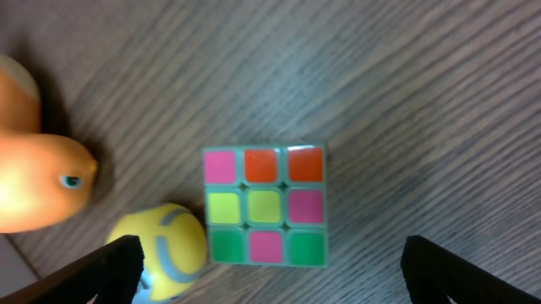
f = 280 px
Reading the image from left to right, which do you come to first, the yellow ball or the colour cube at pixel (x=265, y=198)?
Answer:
The yellow ball
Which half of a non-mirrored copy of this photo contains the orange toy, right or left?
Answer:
Left
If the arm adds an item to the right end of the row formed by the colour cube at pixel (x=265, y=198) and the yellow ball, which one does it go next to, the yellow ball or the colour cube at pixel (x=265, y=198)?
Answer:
The colour cube
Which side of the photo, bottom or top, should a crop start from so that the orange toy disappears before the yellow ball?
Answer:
Top
